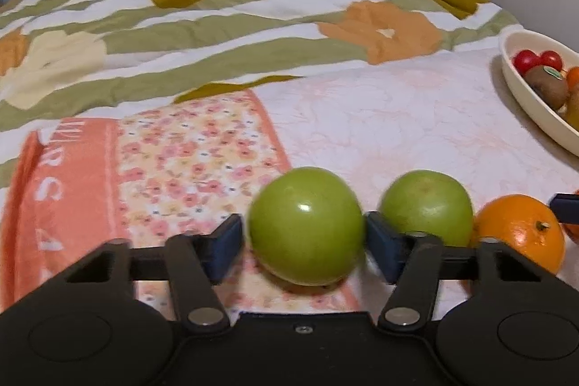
Were the wrist camera rolled upside down about its lens axis, would the round green apple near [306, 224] show up to the left or right of the small orange fruit near [519, 220]? -> Right.
If the wrist camera rolled 180 degrees about its lens axis, on which side of the small orange fruit near [519, 220] would the round green apple appear, left or right? -> Right.
